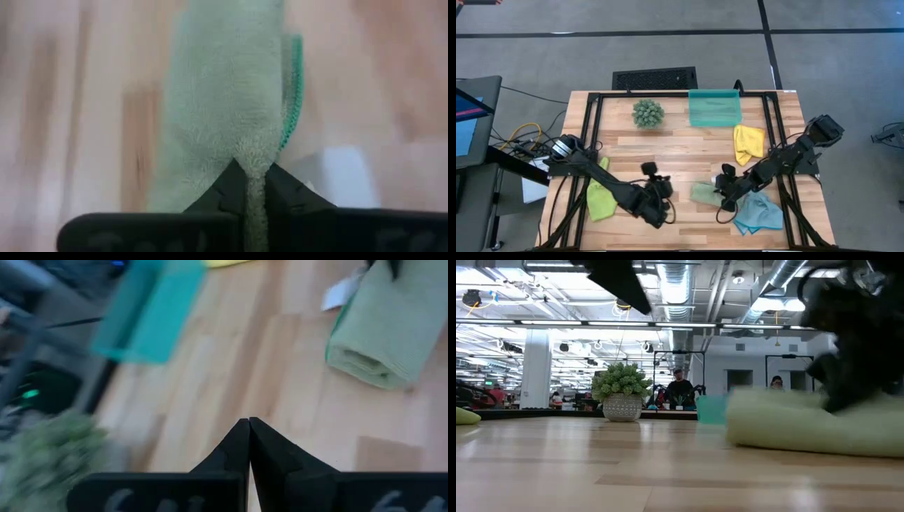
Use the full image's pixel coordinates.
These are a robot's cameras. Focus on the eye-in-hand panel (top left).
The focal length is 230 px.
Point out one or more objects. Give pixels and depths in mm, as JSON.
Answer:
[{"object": "rolled sage-green microfiber towel", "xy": [227, 105], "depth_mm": 118}]

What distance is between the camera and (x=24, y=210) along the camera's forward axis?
0.155 meters

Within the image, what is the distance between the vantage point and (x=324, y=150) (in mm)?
137

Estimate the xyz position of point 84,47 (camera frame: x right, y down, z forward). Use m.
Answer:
(-0.121, -0.069, 0.194)

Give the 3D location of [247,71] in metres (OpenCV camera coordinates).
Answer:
(0.012, -0.028, 0.116)

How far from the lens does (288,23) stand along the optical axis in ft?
0.559

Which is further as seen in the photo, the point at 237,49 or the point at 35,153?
the point at 35,153

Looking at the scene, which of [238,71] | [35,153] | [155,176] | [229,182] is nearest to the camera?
[229,182]

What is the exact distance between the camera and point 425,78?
0.142 m

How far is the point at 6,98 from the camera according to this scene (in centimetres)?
19.0

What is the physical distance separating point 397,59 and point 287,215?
145mm

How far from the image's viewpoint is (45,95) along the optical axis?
0.605 feet

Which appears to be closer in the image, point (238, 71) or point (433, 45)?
point (238, 71)

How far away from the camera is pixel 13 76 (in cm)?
19.6

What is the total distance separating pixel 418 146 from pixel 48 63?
0.922ft

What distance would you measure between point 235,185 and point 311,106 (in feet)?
0.311

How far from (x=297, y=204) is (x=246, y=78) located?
0.229 ft

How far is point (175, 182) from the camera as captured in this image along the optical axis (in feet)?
0.447
